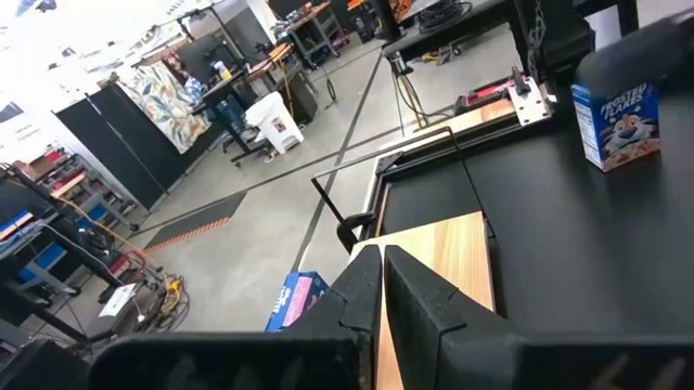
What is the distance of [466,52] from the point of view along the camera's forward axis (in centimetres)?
354.9

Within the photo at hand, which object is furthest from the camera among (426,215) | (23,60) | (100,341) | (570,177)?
(23,60)

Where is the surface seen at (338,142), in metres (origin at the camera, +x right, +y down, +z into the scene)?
(-0.112, -0.554, 3.496)

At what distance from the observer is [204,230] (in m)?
3.498

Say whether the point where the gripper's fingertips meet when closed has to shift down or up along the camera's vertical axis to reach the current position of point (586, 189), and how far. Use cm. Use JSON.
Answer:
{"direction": "up", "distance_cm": 3.1}

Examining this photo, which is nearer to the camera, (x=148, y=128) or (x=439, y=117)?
(x=439, y=117)

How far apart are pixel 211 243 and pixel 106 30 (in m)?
3.603

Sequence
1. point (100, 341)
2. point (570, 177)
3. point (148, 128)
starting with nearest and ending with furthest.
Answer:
point (570, 177), point (100, 341), point (148, 128)

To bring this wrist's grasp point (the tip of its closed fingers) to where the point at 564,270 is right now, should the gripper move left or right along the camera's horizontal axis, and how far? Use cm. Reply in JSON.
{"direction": "right", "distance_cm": 23.2}

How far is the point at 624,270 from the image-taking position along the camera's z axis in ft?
1.184

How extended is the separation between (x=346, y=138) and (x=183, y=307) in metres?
2.041

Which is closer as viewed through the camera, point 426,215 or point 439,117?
point 426,215

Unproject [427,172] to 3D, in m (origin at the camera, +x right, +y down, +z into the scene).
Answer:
(0.152, -0.050, 0.689)

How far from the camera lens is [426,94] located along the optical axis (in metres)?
3.266

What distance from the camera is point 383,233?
61.6cm

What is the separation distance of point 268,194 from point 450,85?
6.475ft

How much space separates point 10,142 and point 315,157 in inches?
144.07

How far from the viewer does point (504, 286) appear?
41.6 centimetres

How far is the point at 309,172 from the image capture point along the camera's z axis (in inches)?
129.55

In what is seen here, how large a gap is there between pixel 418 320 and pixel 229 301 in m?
2.453

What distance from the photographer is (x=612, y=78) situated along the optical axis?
0.402 m

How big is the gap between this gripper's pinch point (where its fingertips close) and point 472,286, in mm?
314

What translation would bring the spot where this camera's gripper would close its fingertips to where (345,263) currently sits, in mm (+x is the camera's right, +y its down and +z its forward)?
(-37, 348, 1860)

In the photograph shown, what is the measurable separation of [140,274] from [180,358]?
12.290 feet

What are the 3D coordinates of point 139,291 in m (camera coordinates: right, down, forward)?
(-1.808, 0.805, 2.987)

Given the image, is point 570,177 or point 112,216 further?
point 112,216

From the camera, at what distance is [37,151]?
13.883 feet
